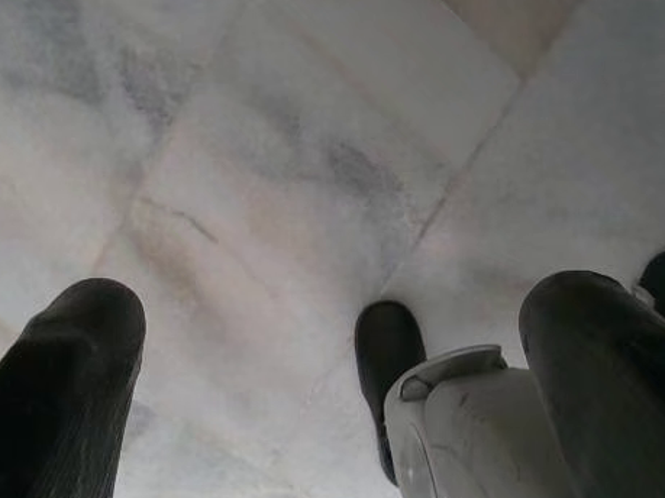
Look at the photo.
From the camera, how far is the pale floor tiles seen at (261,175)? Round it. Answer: It's about 59 centimeters away.
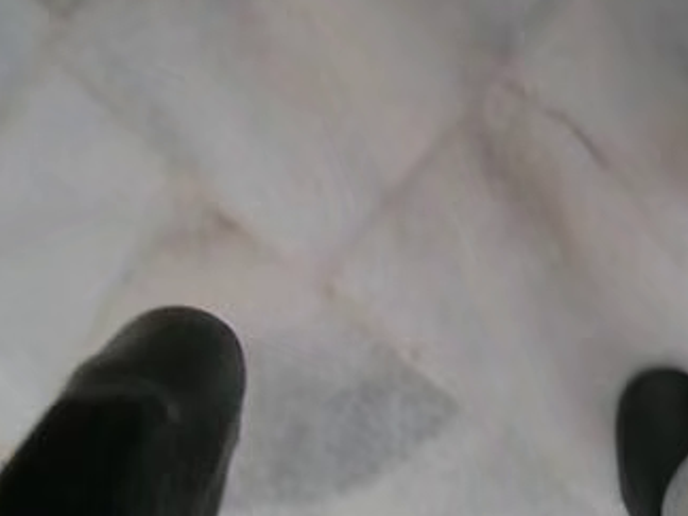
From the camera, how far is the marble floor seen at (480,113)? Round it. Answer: It's about 59 centimeters away.
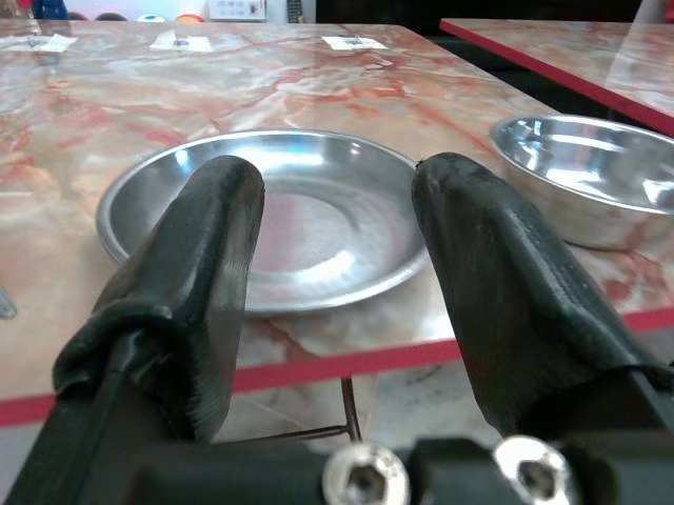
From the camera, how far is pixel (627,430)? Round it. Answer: It's about 6 centimeters away.
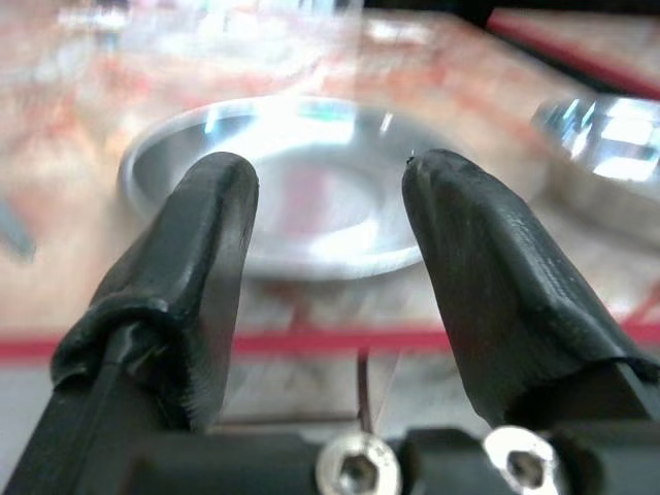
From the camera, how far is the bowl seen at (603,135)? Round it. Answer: It's about 27 centimeters away.
